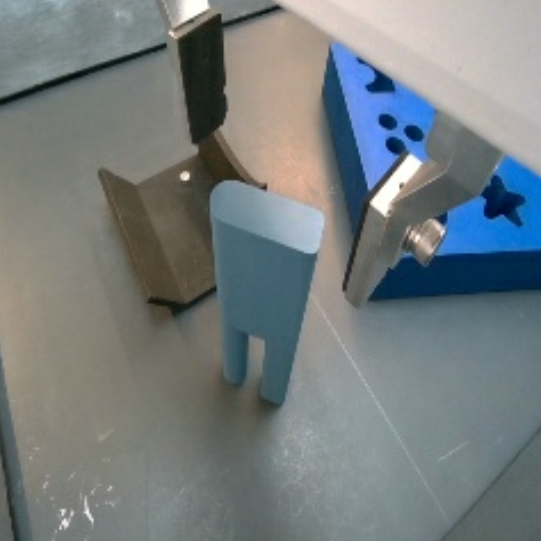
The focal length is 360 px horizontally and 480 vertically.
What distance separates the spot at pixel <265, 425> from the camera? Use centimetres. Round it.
27 cm
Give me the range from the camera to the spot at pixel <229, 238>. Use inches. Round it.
6 in
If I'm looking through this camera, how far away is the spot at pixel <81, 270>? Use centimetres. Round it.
31 cm
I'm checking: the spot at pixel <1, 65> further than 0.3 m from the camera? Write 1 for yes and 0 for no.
1
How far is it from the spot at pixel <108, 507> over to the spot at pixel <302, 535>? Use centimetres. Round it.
13 cm
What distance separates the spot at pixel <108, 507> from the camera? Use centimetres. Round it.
24 cm
